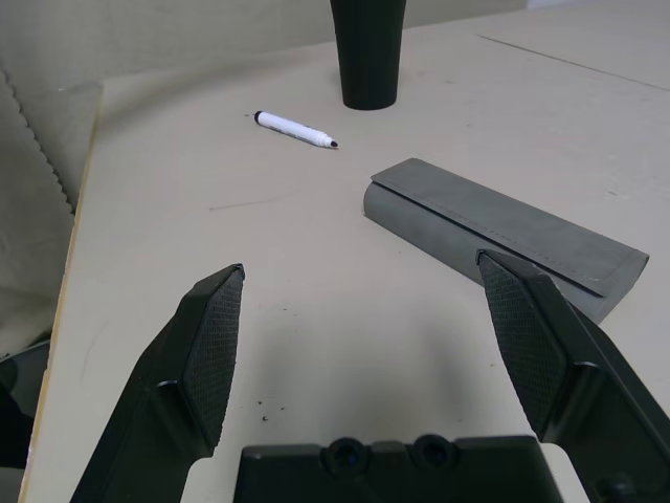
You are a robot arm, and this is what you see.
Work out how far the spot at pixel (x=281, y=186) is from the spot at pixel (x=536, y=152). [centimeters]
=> 20.4 centimeters
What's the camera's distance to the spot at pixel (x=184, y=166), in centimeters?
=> 34.5 centimeters
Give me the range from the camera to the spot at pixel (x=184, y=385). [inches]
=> 3.1 inches
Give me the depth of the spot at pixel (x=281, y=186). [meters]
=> 0.312 meters
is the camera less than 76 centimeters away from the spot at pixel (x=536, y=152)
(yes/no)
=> yes
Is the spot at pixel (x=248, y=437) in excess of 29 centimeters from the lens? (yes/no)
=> no
